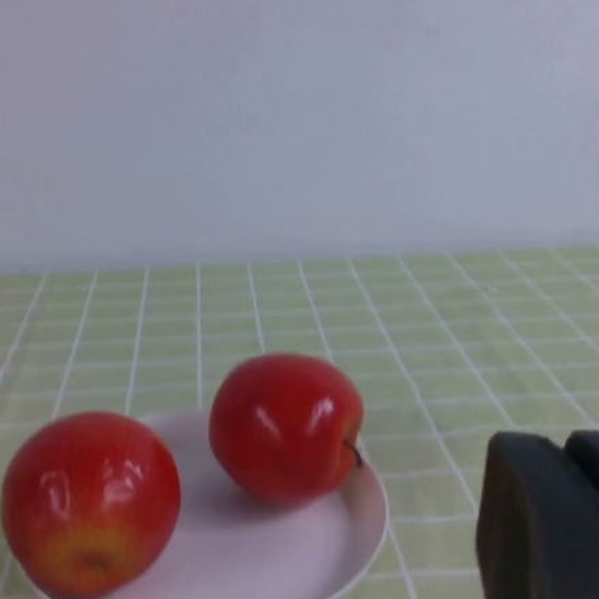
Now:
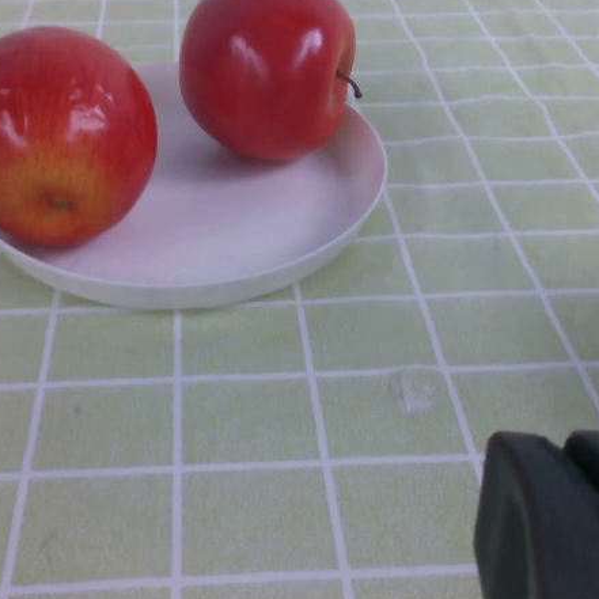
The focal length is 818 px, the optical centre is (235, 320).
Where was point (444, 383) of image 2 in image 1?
out of view
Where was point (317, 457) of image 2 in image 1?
out of view
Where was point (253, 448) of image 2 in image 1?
out of view
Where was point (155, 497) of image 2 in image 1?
out of view
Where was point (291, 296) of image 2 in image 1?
out of view
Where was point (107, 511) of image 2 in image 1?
out of view
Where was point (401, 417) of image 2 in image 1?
out of view
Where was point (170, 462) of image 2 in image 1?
out of view
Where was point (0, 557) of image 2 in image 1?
out of view
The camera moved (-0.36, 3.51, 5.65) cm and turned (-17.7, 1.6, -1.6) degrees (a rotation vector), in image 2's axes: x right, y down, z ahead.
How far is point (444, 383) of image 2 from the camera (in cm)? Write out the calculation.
Match in image 1: out of view, so can't triangulate
Depth ≈ 29.6 cm
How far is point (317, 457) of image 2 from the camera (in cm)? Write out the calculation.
Match in image 1: out of view, so can't triangulate
Depth ≈ 27.3 cm
